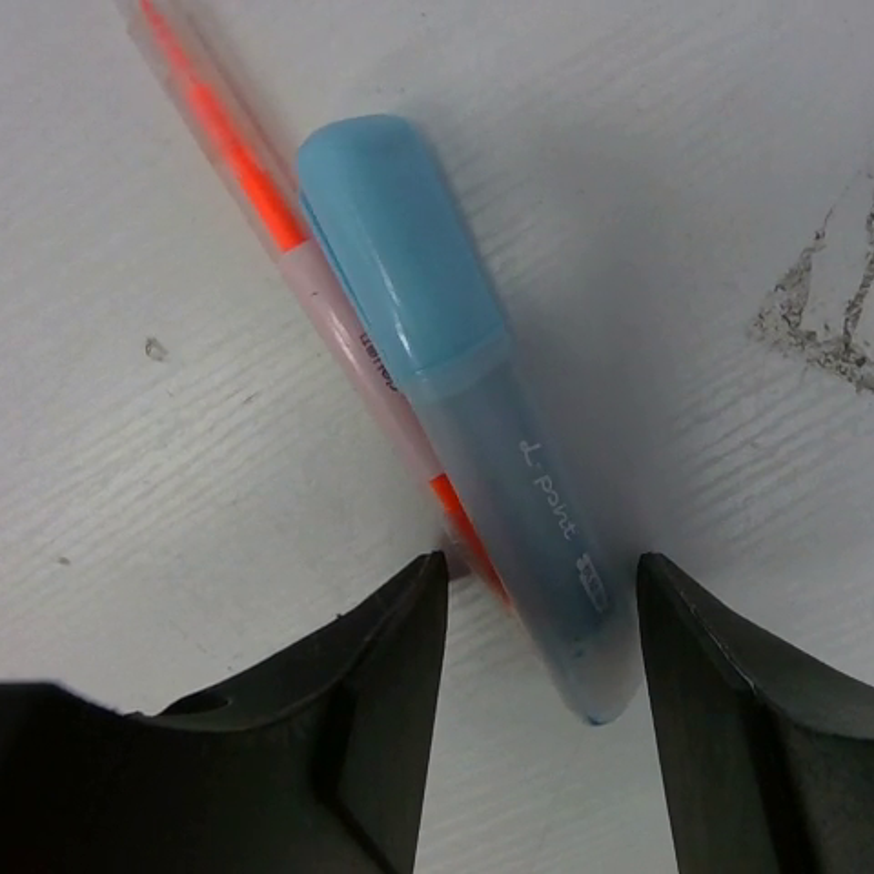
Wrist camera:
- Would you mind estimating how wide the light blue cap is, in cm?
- 2.3 cm
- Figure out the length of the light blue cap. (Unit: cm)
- 4.0 cm
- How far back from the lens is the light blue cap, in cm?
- 11.0 cm
